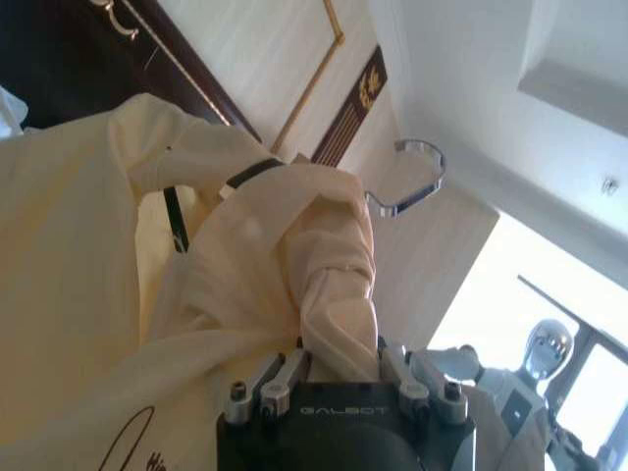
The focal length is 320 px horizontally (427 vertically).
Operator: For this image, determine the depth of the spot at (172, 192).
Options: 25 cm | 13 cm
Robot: 25 cm
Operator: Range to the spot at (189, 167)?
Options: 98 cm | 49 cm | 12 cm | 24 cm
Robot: 24 cm
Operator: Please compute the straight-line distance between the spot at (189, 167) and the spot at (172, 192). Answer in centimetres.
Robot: 2 cm
